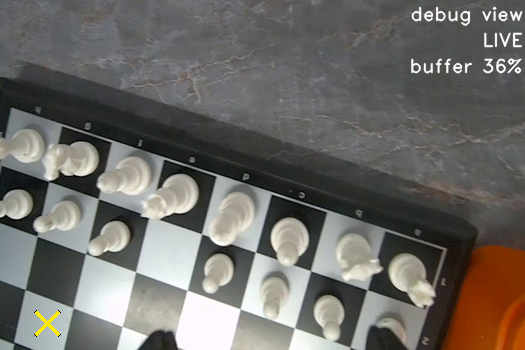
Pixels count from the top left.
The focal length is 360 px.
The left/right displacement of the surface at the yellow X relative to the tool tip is 5.1in left.
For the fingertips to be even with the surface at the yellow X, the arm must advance 3.3in.
